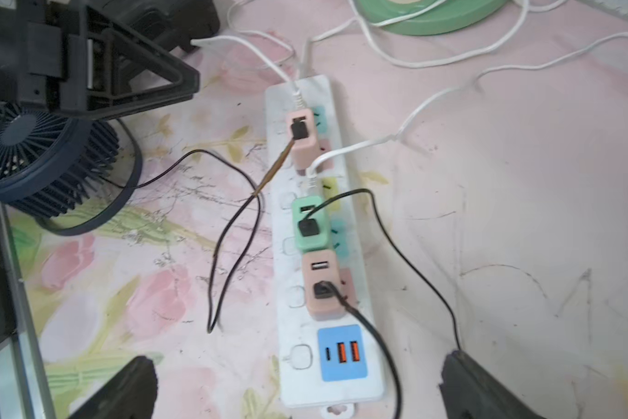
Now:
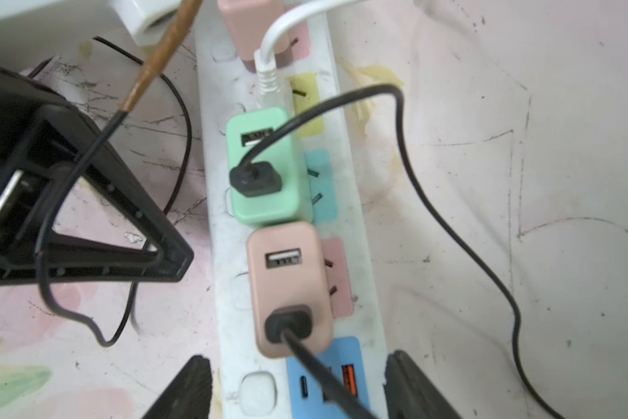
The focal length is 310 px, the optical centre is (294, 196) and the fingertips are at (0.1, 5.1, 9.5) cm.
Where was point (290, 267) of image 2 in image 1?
[323, 269]
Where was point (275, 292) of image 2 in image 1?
[315, 281]
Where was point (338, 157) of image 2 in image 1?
[349, 223]
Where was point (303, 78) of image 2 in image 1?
[328, 179]
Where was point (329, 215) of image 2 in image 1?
[343, 255]
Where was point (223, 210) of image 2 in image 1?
[282, 251]
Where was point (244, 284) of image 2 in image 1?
[293, 293]
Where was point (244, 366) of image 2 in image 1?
[293, 341]
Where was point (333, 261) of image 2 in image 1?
[345, 281]
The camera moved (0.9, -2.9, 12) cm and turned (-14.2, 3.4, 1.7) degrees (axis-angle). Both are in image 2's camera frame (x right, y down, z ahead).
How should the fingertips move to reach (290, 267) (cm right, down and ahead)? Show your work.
In image 1: (323, 269)
Lens distortion: small
Corrected for the turn = (323, 269) rotated by (14.2, -3.4, -1.7) degrees = (305, 190)
Parallax in y = 190 - 267 = -77 px
Pixels from centre = 190 - 196 = -6 px
Depth = (focal length × move down - pixels from centre × move ahead) / parallax = (310 × (-2.9) - (-6) × 12) / (-77) = (-899 - (-72)) / (-77) = -827 / (-77) = 10.7 cm
Right of the camera ≈ -0.2 cm
Down from the camera ≈ 2.3 cm
Offset = (right, down, depth) - fingertips = (-0.2, 2.3, 10.7) - (0.1, 5.1, 9.5) = (-0.3, -2.8, 1.2) cm
Would closing now pinch that exact spot? no
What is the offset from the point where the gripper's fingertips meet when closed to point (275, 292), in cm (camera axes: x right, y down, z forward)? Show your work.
In image 1: (315, 281)
Lens distortion: small
Corrected for the turn = (315, 281) rotated by (14.2, -3.4, -1.7) degrees = (297, 202)
Parallax in y = 202 - 292 = -90 px
Pixels from centre = 202 - 196 = 6 px
Depth = (focal length × move down - pixels from centre × move ahead) / parallax = (310 × (-2.9) - 6 × 12) / (-90) = (-899 - 72) / (-90) = -971 / (-90) = 10.8 cm
Right of the camera ≈ -0.7 cm
Down from the camera ≈ 3.1 cm
Offset = (right, down, depth) - fingertips = (-0.7, 3.1, 10.8) - (0.1, 5.1, 9.5) = (-0.8, -2.0, 1.3) cm
Would closing now pinch that exact spot? no
